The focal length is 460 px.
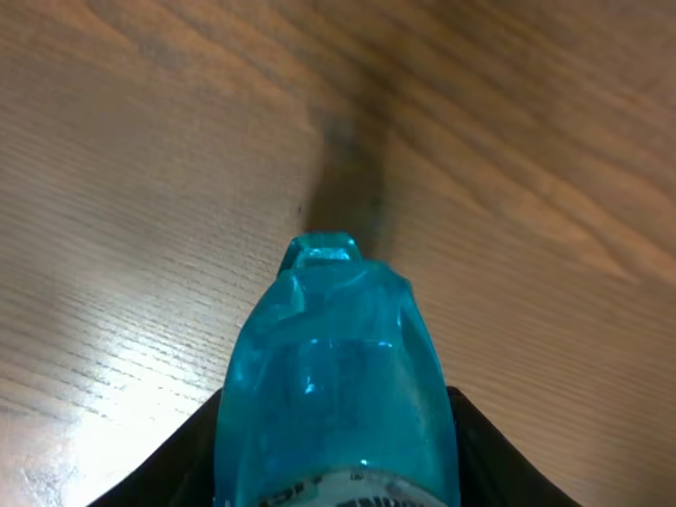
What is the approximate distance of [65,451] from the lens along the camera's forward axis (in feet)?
0.748

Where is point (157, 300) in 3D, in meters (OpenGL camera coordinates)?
(-0.088, -0.023, -0.219)

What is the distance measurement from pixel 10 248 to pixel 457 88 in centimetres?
22.2

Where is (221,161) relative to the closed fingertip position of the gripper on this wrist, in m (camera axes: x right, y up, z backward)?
(-0.051, 0.077, -0.116)

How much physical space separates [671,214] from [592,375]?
0.098 meters

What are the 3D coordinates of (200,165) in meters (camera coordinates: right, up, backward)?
(-0.064, 0.041, -0.210)

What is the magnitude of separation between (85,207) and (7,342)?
0.252ft

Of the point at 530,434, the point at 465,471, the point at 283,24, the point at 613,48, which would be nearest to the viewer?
the point at 465,471

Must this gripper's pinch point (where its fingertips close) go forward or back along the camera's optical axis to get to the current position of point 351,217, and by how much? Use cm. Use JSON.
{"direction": "forward", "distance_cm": 13.0}

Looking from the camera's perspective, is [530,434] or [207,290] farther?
[530,434]

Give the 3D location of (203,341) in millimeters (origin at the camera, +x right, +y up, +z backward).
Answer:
(-67, -44, -227)

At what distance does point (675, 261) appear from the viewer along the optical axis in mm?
257

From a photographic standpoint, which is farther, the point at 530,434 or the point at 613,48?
the point at 530,434

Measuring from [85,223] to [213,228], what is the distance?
0.058 m

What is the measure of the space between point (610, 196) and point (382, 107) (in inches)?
5.18

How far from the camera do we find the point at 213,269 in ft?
0.723

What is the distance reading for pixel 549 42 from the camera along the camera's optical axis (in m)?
0.222

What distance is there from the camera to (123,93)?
19.9 cm

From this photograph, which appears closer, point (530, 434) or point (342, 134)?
point (342, 134)

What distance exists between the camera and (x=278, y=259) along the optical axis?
8.81 inches

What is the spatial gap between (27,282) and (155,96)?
0.106 meters

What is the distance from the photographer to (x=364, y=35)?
0.209m

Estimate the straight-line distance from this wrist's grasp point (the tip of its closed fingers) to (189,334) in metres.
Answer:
0.148

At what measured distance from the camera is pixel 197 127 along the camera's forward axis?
20.7 cm

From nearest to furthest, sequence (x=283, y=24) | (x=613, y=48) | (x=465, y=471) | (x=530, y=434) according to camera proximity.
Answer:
(x=465, y=471) < (x=283, y=24) < (x=613, y=48) < (x=530, y=434)

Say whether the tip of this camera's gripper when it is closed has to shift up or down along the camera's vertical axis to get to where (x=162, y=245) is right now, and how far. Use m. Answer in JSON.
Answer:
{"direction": "up", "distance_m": 0.038}

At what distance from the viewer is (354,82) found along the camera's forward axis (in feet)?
0.697
